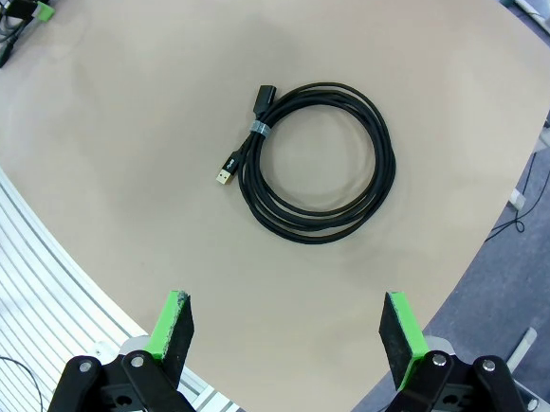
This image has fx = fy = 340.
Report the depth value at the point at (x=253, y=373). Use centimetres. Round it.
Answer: It's roughly 33 centimetres from the lens.
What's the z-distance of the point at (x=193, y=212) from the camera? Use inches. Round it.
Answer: 13 inches, roughly.
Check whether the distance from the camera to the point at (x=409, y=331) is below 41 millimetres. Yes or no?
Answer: No
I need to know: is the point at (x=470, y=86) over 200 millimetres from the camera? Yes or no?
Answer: Yes
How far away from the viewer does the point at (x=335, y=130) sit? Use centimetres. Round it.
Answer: 34 centimetres from the camera.
